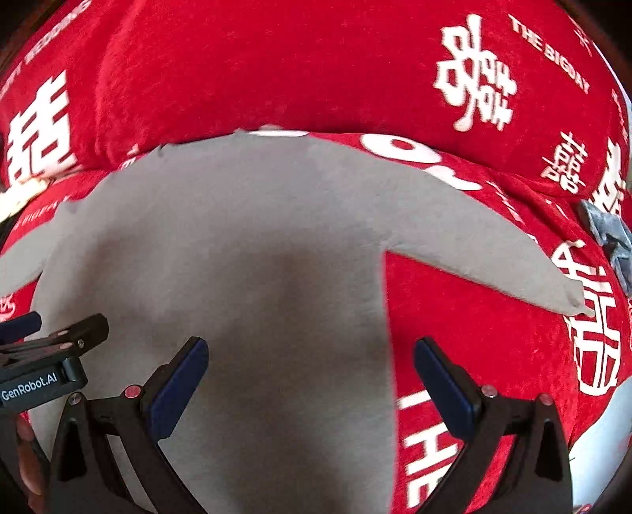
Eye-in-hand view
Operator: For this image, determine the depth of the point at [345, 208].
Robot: approx. 0.243 m
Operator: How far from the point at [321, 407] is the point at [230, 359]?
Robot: approx. 0.073 m
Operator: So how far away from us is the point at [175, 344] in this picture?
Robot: approx. 0.173 m
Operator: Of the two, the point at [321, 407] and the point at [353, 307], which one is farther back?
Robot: the point at [353, 307]
